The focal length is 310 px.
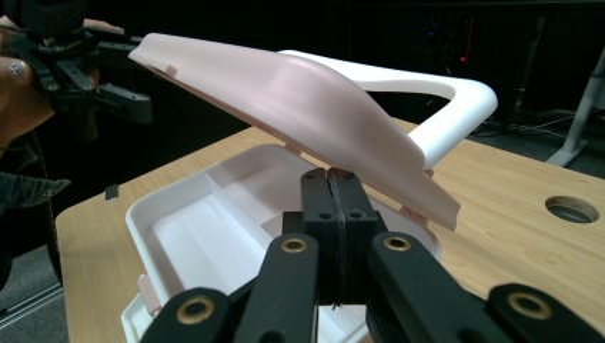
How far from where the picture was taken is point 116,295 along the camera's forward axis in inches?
14.18

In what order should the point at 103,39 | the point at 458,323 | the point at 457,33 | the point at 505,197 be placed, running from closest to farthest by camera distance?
the point at 458,323, the point at 103,39, the point at 505,197, the point at 457,33

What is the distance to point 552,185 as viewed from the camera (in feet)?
1.336

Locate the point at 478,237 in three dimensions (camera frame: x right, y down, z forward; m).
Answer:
(0.203, 0.076, 0.353)

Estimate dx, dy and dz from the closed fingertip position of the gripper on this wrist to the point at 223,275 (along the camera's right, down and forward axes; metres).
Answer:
(-0.067, 0.070, 0.115)

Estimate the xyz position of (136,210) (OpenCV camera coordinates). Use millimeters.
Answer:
(-144, 34, 269)

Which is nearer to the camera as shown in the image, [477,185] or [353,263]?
[353,263]

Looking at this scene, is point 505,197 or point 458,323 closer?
point 458,323

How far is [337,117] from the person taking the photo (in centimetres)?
9.7

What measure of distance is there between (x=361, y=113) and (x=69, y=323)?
15.99 inches

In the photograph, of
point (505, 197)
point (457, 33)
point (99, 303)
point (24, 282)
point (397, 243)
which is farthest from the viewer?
point (457, 33)

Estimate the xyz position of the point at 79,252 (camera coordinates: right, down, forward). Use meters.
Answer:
(-0.311, 0.113, 0.430)

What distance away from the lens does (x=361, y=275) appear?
8.0cm

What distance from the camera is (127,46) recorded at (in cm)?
30.4

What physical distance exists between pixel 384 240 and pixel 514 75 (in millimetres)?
2156

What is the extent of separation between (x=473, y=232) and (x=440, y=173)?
12.0 cm

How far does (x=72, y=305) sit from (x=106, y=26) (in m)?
0.313

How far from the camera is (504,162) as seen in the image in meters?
0.462

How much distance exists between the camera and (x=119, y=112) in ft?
0.845

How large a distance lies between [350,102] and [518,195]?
40.7 centimetres

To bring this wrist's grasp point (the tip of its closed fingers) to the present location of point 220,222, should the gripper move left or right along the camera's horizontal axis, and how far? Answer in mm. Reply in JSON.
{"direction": "left", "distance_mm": 81}

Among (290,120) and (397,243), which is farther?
(290,120)

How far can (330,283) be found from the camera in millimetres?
80

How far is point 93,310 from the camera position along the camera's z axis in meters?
0.346

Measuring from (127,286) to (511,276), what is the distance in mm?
424

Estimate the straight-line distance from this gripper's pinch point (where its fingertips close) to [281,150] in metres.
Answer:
0.214

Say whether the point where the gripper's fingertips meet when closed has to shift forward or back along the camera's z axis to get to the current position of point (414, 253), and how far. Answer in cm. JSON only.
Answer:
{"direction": "back", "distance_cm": 4.7}
